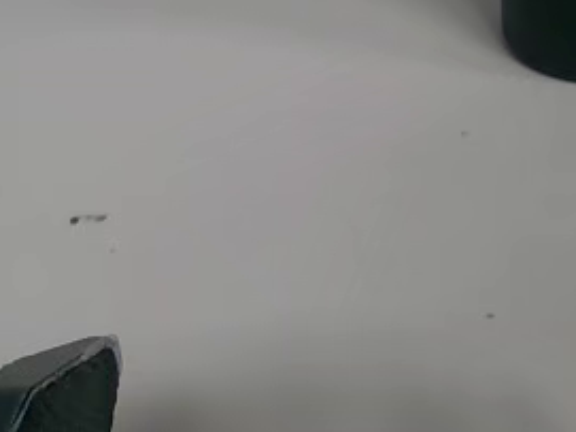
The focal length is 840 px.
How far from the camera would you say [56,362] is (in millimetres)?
89

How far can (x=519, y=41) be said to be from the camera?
246mm

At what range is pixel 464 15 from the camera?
26.5cm

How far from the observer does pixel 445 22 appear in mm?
263

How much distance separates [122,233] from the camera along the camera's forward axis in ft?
0.657

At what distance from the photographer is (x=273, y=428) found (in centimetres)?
14.5
